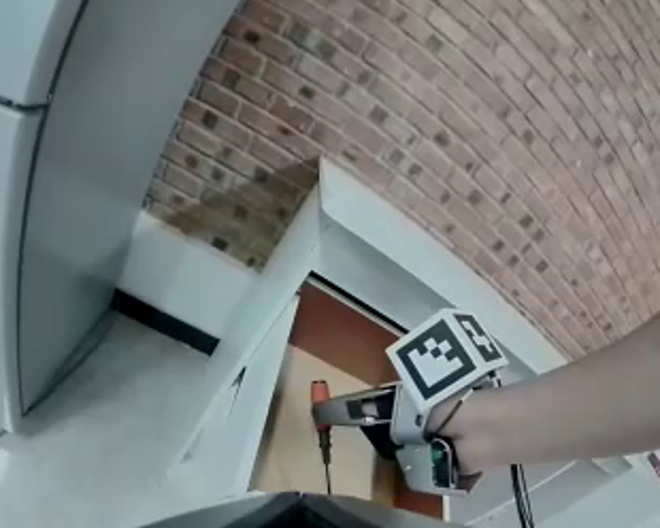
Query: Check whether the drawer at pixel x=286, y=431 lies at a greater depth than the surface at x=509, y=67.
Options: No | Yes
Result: No
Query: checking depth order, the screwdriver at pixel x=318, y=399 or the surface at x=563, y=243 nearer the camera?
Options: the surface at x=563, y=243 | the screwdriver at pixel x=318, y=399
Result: the screwdriver at pixel x=318, y=399
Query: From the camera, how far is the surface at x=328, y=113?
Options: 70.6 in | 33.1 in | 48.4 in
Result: 33.1 in
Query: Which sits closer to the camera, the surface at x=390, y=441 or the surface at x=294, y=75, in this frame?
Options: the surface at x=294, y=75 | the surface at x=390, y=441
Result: the surface at x=390, y=441
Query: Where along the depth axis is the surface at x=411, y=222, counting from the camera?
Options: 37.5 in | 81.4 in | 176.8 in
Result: 37.5 in
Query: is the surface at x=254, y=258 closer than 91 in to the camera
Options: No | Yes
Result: Yes
